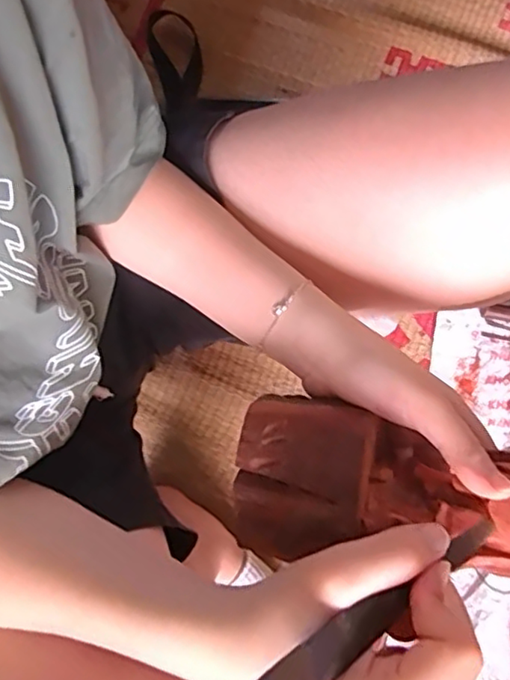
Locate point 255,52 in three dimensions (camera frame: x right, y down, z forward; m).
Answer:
(0.001, -0.364, 0.703)

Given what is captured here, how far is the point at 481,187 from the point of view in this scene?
0.30m

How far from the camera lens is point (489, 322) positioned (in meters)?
0.66

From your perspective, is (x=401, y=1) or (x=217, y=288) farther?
(x=401, y=1)

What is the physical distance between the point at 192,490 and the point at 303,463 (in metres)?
0.40

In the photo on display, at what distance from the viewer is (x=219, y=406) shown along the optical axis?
2.187ft

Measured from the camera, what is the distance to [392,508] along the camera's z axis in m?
0.30

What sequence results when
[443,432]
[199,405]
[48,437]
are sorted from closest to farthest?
[443,432]
[48,437]
[199,405]

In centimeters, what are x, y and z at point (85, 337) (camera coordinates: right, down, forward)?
(-10.5, -0.4, 37.8)

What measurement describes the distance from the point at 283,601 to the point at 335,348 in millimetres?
119

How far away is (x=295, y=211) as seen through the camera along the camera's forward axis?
356mm

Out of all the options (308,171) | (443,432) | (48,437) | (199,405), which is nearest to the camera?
(443,432)

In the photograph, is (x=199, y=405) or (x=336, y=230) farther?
(x=199, y=405)

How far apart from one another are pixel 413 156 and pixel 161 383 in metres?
0.43

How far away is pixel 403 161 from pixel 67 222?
196 mm

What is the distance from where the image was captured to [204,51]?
71.5 cm

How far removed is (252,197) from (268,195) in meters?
0.01

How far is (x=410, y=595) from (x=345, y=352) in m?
0.11

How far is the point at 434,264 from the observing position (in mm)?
328

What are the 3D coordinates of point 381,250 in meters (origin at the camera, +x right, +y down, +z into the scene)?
(0.074, -0.053, 0.336)

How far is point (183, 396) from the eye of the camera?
665mm

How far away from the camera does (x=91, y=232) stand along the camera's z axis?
1.291 ft
